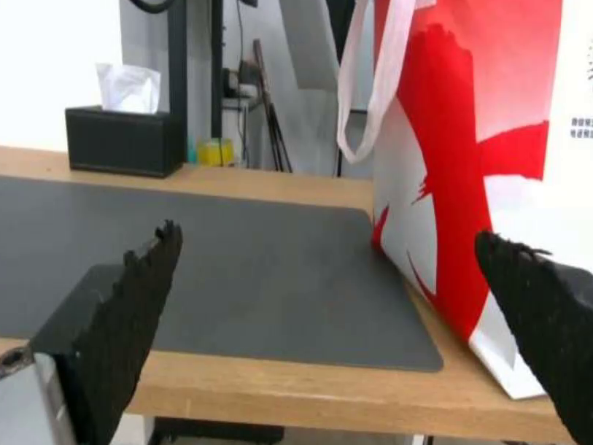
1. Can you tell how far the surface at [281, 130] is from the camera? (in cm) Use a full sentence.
The surface at [281, 130] is at a depth of 301.7 centimeters.
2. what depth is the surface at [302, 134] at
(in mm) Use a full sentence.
The surface at [302, 134] has a depth from the camera of 3024 millimeters.
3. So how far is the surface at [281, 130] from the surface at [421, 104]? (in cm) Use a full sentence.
The vector from the surface at [281, 130] to the surface at [421, 104] has a length of 276.2 centimeters.
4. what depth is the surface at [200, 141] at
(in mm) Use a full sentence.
The surface at [200, 141] sits 1125 millimeters from the camera.
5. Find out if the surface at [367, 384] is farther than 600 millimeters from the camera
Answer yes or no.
No
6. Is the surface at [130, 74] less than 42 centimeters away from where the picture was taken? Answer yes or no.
No
